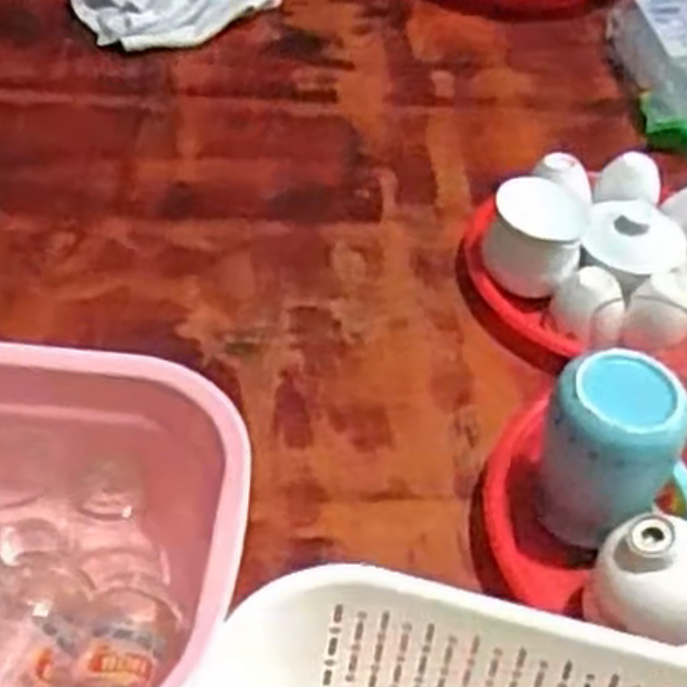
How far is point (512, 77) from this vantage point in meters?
1.152

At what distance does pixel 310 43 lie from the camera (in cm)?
111.8

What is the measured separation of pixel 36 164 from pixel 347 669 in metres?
0.539

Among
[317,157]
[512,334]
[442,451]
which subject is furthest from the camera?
[317,157]

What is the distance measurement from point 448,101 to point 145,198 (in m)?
0.314

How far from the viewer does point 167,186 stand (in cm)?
97.1

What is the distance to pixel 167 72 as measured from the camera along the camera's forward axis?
109.8cm

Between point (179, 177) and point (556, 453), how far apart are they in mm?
445

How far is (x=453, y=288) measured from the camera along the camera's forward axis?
0.888 m

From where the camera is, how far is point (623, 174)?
911 mm

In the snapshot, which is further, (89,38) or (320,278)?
(89,38)

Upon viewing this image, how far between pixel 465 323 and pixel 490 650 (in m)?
0.323

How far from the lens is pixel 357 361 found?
836 millimetres

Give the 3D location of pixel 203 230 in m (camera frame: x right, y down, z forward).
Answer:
(-0.109, -0.089, 0.915)

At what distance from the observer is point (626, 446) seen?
0.659 meters

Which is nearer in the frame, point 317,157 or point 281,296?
point 281,296

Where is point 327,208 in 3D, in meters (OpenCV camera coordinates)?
(-0.013, -0.113, 0.965)

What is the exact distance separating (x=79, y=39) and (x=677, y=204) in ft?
1.911

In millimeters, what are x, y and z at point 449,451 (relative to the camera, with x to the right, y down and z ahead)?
(71, 72, 780)

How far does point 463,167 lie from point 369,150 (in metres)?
0.083

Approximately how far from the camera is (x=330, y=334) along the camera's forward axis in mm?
852

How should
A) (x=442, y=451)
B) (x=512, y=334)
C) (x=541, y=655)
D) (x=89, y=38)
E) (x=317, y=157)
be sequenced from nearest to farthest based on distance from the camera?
(x=541, y=655) → (x=442, y=451) → (x=512, y=334) → (x=317, y=157) → (x=89, y=38)

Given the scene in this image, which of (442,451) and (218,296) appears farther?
(218,296)
